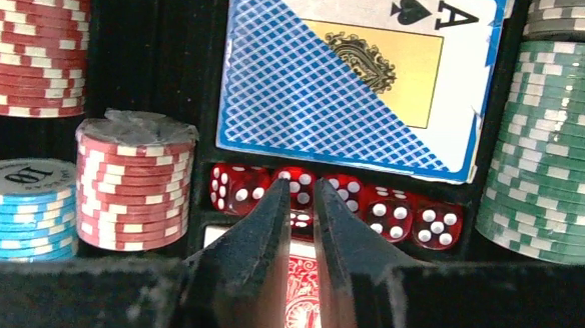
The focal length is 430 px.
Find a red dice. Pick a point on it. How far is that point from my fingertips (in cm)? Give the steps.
Where the fingertips would meet: at (299, 189), depth ≈ 14.9 cm
Red dice: at (438, 219), depth ≈ 15.5 cm
Forward = object depth − fingertip depth = 15.5 − 14.9 = 0.6 cm
Right of the fingertips ≈ 5.0 cm
Down from the fingertips ≈ 1.2 cm
Distance = √(forward² + right² + down²) = √(0.6² + 5.0² + 1.2²) = 5.2 cm
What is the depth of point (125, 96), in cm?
17.0
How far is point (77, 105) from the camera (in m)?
0.155
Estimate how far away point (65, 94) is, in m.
0.149
